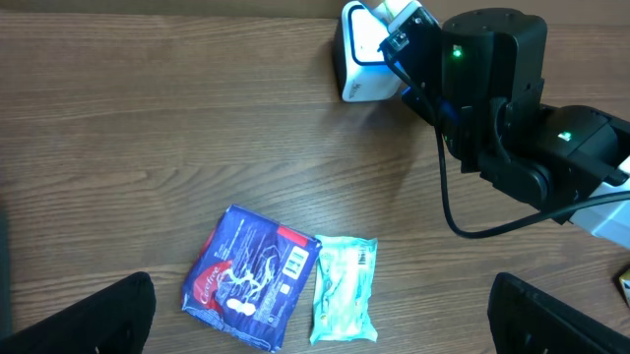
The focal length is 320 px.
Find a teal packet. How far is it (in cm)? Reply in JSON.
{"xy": [346, 261], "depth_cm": 40.1}
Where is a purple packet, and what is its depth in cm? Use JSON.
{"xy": [248, 275], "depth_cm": 34.2}
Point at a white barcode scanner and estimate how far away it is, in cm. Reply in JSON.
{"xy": [368, 83], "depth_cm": 46.2}
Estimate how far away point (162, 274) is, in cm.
38.3
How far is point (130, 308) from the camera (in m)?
0.083
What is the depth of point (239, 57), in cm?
49.1
